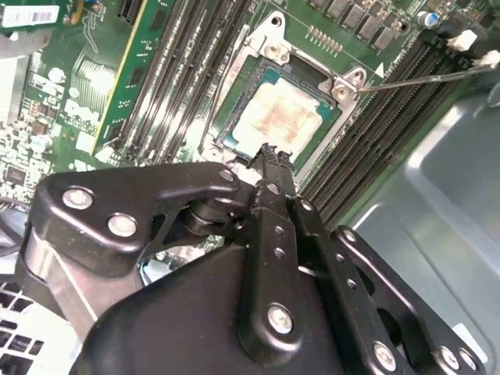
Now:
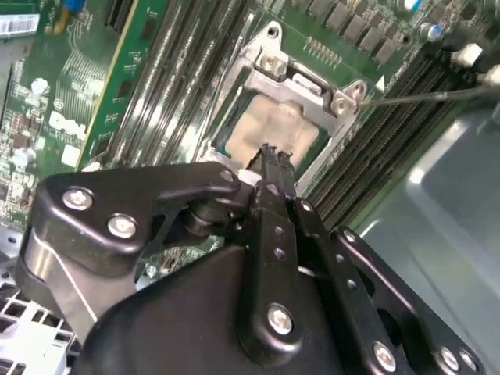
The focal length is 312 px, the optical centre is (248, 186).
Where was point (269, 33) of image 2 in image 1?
[273, 22]
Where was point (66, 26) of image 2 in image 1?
[81, 17]
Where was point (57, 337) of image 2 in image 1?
hidden
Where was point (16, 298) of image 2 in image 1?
hidden
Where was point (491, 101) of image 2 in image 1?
[487, 87]
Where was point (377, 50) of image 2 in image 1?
[376, 38]
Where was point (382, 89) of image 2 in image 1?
[381, 76]
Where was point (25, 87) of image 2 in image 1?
[42, 77]
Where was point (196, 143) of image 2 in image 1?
[203, 130]
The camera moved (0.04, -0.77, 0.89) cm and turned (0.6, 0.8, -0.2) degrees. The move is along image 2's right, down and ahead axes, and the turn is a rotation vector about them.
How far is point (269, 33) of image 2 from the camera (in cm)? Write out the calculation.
Same point in image 1: (273, 22)
Lens distortion: small
Corrected for the turn = (273, 22) rotated by (-0.6, -0.8, 0.2) degrees = (269, 26)
Parallax in y = 26 - 33 = -7 px, too small to triangulate
Depth by eye ≈ 15.3 cm
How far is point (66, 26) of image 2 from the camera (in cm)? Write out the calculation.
Same point in image 1: (81, 17)
Lens distortion: small
Corrected for the turn = (81, 17) rotated by (-0.6, -0.8, 0.2) degrees = (77, 19)
Parallax in x = 77 - 66 = 11 px
Pixels from centre = 77 - 248 = -171 px
Depth = (focal length · move right - pixels from centre · move ahead) / parallax = (312 · 0.04 - (-171) · 0.89) / 11 = (12.48 - (-152.19)) / 11 = 164.67 / 11 = 15.0 cm
